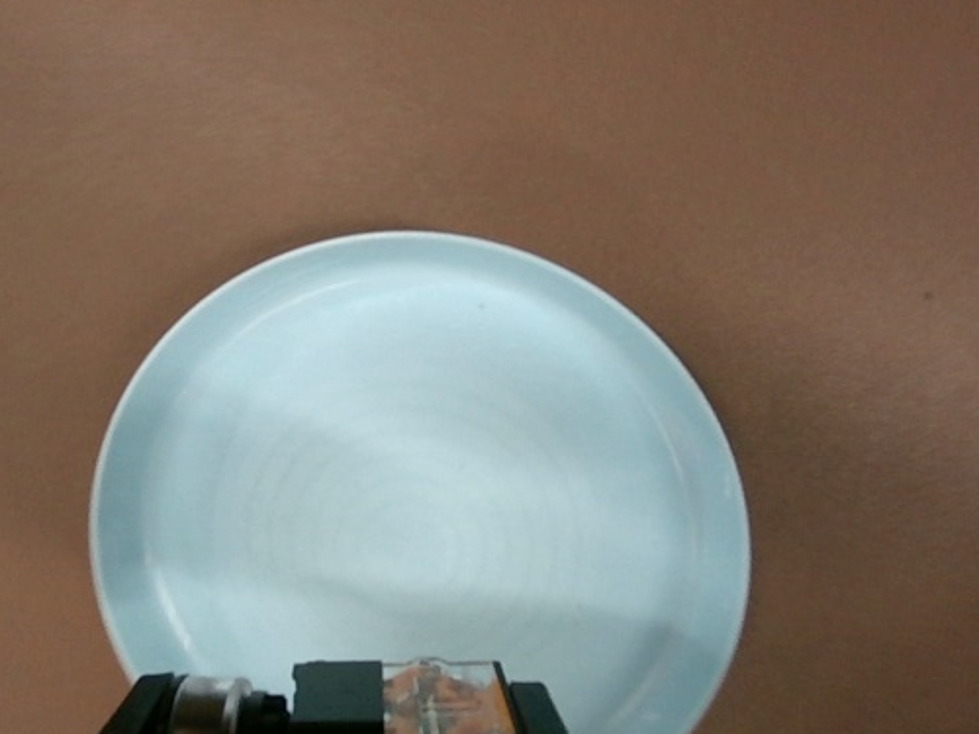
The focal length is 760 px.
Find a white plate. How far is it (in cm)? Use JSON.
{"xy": [408, 445], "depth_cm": 21.7}
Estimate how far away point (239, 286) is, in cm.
20.1
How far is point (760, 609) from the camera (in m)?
0.223
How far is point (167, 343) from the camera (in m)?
0.205
